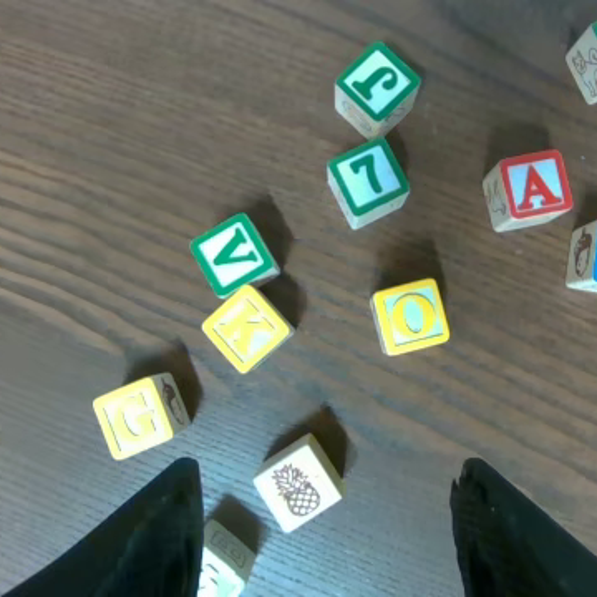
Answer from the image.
<question>Horizontally in the photo, is the path from the plain yellowish cube @ x=141, y=412 to the pineapple block @ x=299, y=486 to the right or to the left?</question>
<answer>right</answer>
<question>Quick check: is the pineapple block @ x=299, y=486 too wide for fingers that open to 47 millimeters? Answer yes or no.</question>
<answer>no</answer>
